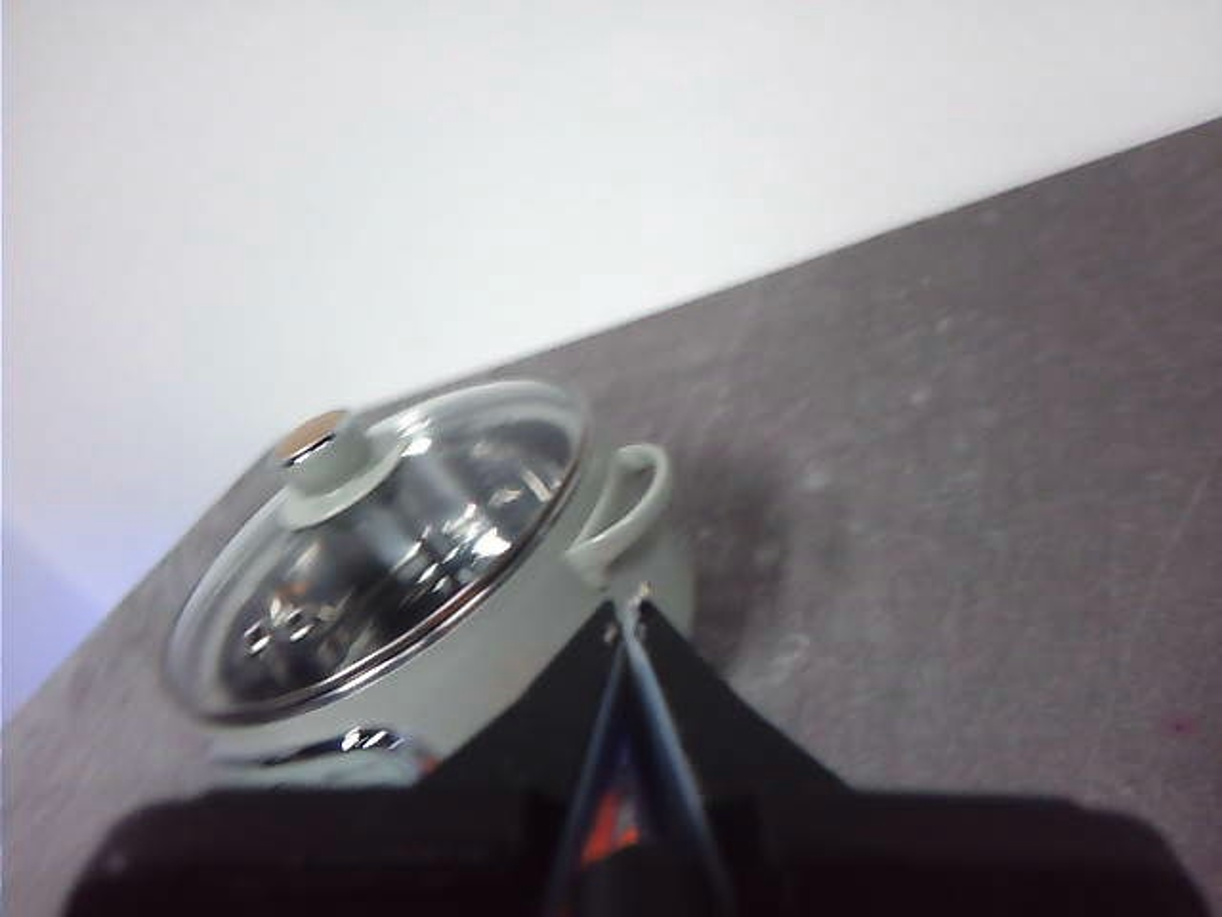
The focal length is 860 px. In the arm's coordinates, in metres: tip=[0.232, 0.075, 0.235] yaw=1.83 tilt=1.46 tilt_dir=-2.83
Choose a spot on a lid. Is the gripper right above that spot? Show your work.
Lid: at (396, 516)
Going straight down, the gripper lands: below the picture
Offset right in the picture ≈ -0.170 m
Offset up in the picture ≈ 0.273 m
Picture right, in the arm's axes = (cos(yaw), sin(yaw)) = (cos(1.83), sin(1.83)) = (-0.256, 0.967)
Picture up, in the arm's axes = (-sin(yaw), cos(yaw)) = (-0.967, -0.256)
Move = offset right × picture right + offset up × picture up = -0.170 × (-0.256, 0.967) + 0.273 × (-0.967, -0.256) = (-0.220, -0.234) m
Target = tip + move = (0.232, 0.075) + (-0.220, -0.234) = (0.012, -0.159) m
Length of the move = √((-0.220)² + (-0.234)²) = 0.321 m
Lined up (within 0.02 m)? 0.321 ≥ 0.02, so no
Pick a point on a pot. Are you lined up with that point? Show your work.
Pot: at (434, 545)
Going straight down, the gripper lands: below the picture
Offset right in the picture ≈ -0.162 m
Offset up in the picture ≈ 0.273 m
Picture right, in the arm's axes = (cos(yaw), sin(yaw)) = (cos(1.83), sin(1.83)) = (-0.256, 0.967)
Picture up, in the arm's axes = (-sin(yaw), cos(yaw)) = (-0.967, -0.256)
Move = offset right × picture right + offset up × picture up = -0.162 × (-0.256, 0.967) + 0.273 × (-0.967, -0.256) = (-0.223, -0.227) m
Target = tip + move = (0.232, 0.075) + (-0.223, -0.227) = (0.009, -0.152) m
Length of the move = √((-0.223)² + (-0.227)²) = 0.318 m
Lined up (within 0.02 m)? 0.318 ≥ 0.02, so no
